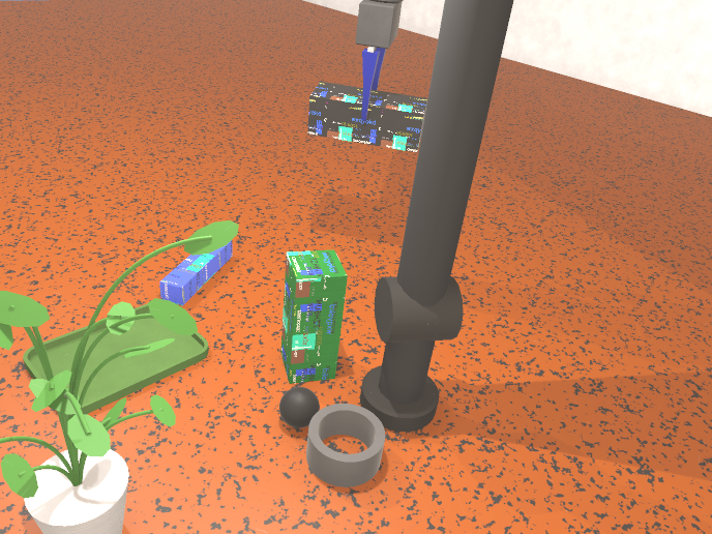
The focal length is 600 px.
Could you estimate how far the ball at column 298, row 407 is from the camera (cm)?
80.6 cm
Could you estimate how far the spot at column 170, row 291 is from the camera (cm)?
104.0 cm
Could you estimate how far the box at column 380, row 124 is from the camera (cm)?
99.9 cm
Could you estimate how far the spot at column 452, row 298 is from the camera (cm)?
77.5 cm
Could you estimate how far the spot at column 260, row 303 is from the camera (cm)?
108.1 cm
